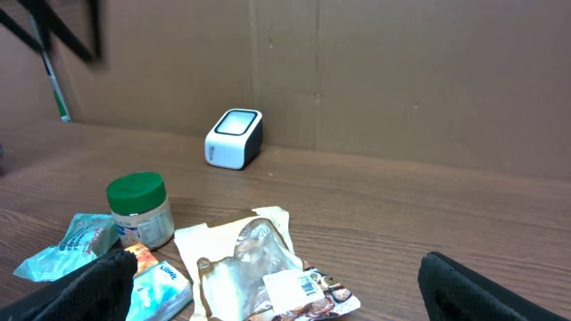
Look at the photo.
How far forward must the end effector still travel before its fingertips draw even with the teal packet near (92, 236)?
199 mm.
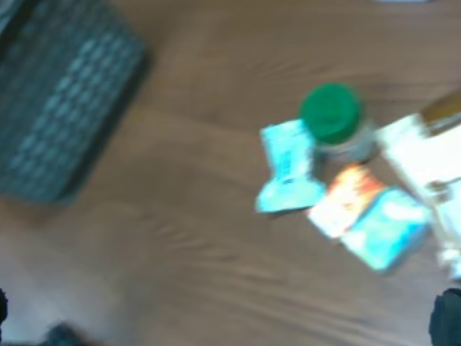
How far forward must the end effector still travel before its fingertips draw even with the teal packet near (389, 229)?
286 mm.
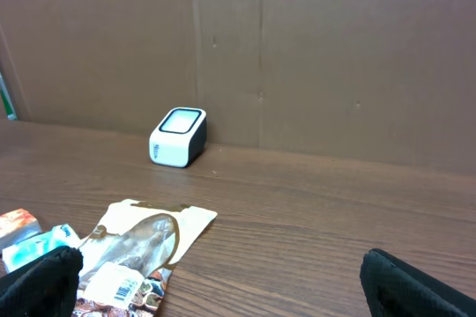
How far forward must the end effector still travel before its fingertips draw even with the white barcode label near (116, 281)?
131 mm.
